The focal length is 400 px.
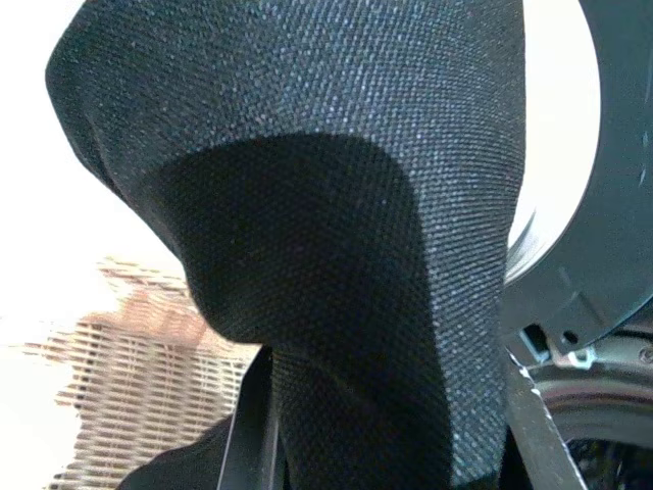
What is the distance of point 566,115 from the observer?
0.678ft

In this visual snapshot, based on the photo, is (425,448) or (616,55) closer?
(425,448)

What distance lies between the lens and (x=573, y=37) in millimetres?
192

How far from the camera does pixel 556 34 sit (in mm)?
195

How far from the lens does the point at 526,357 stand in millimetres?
290

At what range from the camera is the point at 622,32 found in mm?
183

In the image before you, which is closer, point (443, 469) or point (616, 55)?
point (443, 469)

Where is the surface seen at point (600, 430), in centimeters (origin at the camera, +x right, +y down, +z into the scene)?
(19.7, 13.0, 28.1)

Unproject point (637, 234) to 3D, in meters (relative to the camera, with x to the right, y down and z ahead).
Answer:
(0.169, -0.007, 0.213)

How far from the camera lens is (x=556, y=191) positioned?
224mm

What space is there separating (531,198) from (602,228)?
0.04 metres

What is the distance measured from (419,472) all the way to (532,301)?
241 millimetres

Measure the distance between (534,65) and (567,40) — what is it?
0.69 inches

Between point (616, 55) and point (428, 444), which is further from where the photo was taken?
point (616, 55)

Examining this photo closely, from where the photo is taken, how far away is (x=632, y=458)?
264mm

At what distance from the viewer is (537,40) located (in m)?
0.20

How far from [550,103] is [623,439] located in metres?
0.23

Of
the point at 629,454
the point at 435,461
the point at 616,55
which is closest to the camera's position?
the point at 435,461

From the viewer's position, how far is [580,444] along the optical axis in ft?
0.95

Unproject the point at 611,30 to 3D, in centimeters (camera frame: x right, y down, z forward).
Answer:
(13.4, -10.2, 18.5)

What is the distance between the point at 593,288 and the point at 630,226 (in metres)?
0.04

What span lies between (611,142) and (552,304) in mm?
107

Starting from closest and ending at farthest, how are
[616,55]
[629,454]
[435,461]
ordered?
[435,461] → [616,55] → [629,454]
